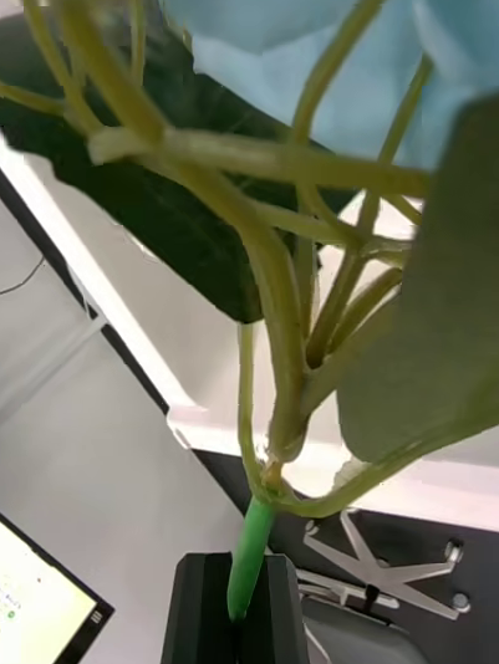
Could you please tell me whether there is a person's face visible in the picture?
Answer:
No, there is no person's face visible in the picture.
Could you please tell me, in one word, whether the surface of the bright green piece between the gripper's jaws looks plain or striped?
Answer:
Plain
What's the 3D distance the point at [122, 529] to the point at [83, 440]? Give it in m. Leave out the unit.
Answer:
0.40
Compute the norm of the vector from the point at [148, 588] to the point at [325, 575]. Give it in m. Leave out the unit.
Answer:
0.95
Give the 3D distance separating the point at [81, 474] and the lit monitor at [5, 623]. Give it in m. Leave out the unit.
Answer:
0.73
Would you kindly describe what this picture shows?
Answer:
A black gripper holds what looks like an artificial plant with branching stems, dark leaves and pale blue petals, with a chair base and part of a lit screen in the background.
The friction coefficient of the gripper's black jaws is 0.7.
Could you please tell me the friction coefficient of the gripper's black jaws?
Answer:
The friction coefficient of the gripper's black jaws is 0.7.
